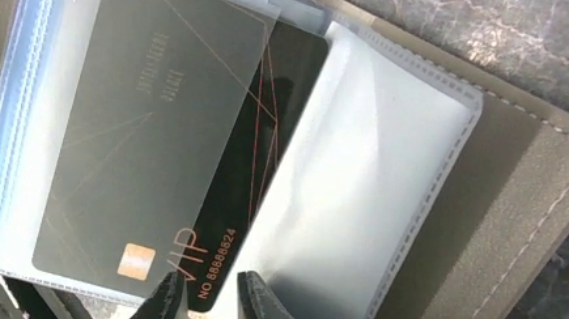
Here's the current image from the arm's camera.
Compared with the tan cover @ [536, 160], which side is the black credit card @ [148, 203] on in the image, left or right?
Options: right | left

left

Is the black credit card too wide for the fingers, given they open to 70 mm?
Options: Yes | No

No

